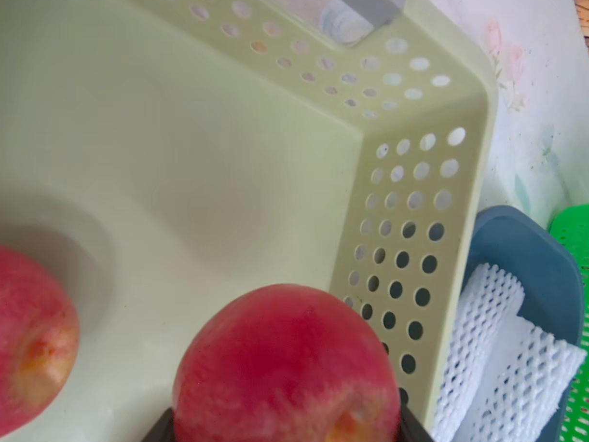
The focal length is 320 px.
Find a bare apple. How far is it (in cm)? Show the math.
Position in the image: (286, 364)
Edges: (173, 415), (400, 407)
Apparent size = sqrt((400 - 173)**2 + (415 - 407)**2) = 227 px
True size ~ 5.5 cm
Depth = focal length * true size / apparent size = 320 * 5.5 / 227 = 7.8 cm
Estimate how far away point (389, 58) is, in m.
0.141
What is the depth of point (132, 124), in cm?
15.2
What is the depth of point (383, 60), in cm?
14.3
